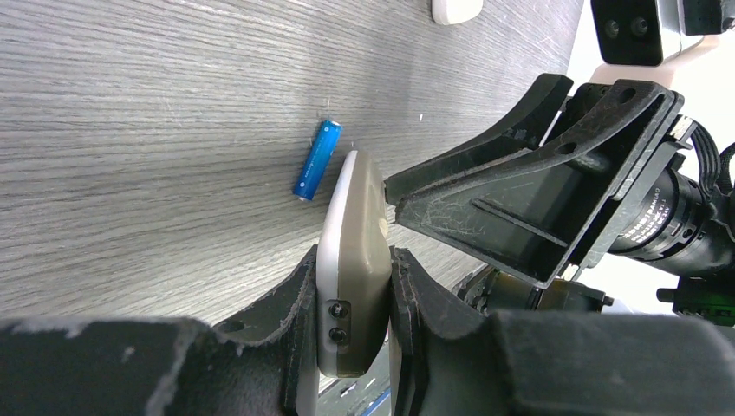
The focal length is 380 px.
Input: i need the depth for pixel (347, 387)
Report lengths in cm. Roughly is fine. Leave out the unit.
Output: 29
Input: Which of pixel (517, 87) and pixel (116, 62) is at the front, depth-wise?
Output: pixel (116, 62)
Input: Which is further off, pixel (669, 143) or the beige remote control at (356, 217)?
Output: pixel (669, 143)
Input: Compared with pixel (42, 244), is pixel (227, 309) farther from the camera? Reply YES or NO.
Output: YES
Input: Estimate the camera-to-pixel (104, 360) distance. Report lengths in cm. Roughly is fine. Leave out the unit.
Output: 3
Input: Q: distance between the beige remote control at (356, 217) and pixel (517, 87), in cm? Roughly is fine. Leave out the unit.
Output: 41
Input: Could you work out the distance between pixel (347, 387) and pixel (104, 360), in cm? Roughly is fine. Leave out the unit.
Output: 29
